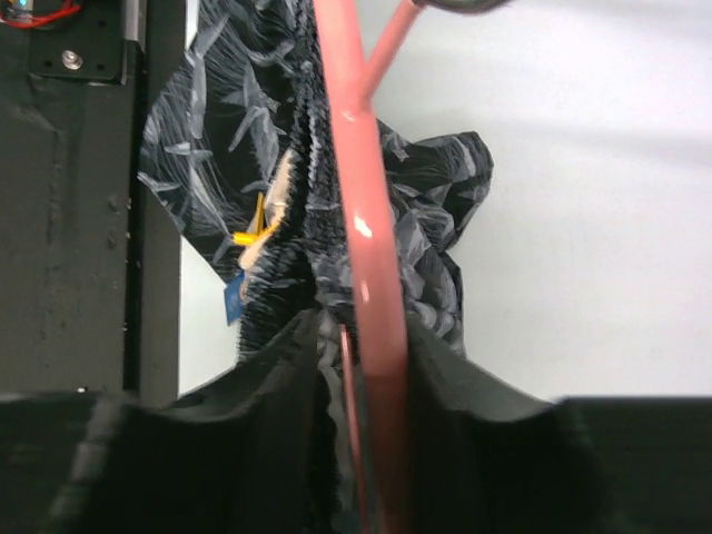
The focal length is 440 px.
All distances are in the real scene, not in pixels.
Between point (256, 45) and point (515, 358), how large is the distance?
358 mm

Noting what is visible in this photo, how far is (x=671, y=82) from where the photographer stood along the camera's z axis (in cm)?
48.4

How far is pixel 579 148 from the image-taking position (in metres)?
0.45

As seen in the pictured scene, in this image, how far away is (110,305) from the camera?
357 mm

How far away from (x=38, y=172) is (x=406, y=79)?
13.27 inches

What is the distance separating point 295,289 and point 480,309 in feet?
0.89

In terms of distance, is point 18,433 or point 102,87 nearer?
point 18,433

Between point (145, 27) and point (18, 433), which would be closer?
point (18, 433)

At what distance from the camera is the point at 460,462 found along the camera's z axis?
61mm

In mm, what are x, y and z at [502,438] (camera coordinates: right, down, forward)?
(15, 18, 46)

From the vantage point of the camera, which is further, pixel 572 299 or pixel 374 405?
pixel 572 299

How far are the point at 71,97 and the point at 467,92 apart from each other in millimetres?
363

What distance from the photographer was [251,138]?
0.34 meters

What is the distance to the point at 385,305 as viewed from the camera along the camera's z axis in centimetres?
11.9

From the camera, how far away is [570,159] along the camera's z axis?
44.8 centimetres

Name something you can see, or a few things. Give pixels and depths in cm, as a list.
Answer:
- bar (367, 246): 12.1 cm

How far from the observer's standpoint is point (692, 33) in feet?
1.63

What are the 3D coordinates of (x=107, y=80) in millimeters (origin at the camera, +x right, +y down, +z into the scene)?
(-218, -163, 370)
